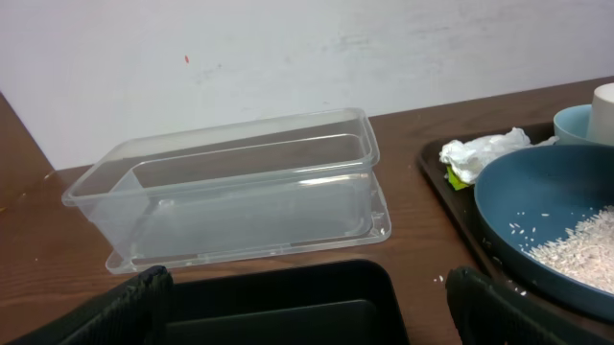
Prompt: Would a gripper nudging the light blue bowl at pixel [572, 118] straight to the image's vertical midline push it right or left?
Response: left

Prompt: Suppose a half-photo thumbnail must include the part of the light blue bowl at pixel [572, 118]. Which half, left or right, should it show?
Response: right

